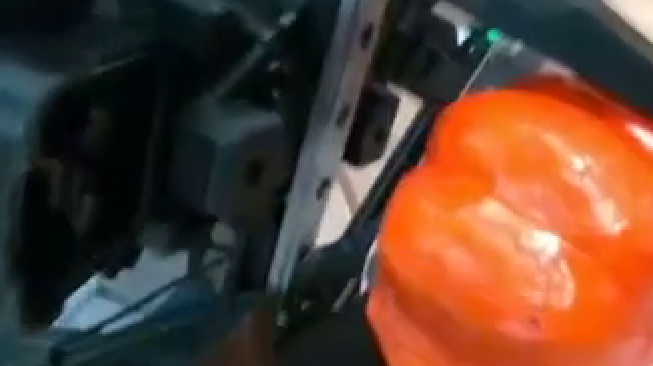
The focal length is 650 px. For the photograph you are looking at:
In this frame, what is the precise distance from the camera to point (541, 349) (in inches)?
4.29

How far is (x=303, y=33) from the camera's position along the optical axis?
13.7cm

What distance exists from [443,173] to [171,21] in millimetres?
58

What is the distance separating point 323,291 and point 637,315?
9.4 cm

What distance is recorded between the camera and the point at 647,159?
0.352ft

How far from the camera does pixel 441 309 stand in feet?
0.385

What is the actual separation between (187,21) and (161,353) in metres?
0.067

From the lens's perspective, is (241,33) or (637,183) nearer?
(637,183)

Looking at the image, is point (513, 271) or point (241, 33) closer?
point (513, 271)

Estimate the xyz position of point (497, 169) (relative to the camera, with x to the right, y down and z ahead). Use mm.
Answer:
(31, -3, 114)

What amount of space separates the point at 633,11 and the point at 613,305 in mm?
310

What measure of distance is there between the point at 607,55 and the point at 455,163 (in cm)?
3.4

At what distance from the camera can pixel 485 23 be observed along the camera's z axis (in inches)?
4.68

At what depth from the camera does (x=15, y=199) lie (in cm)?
10.8

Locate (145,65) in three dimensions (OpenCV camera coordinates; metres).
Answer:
(-0.031, -0.021, 0.123)

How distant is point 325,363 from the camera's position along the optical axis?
0.523ft

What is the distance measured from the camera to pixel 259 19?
0.133 m

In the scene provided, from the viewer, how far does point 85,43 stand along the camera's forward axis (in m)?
0.117

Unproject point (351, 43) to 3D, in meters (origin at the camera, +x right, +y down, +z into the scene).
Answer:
(0.006, -0.029, 0.136)

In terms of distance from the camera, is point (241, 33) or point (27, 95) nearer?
point (27, 95)

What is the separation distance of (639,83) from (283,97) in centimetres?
7.2
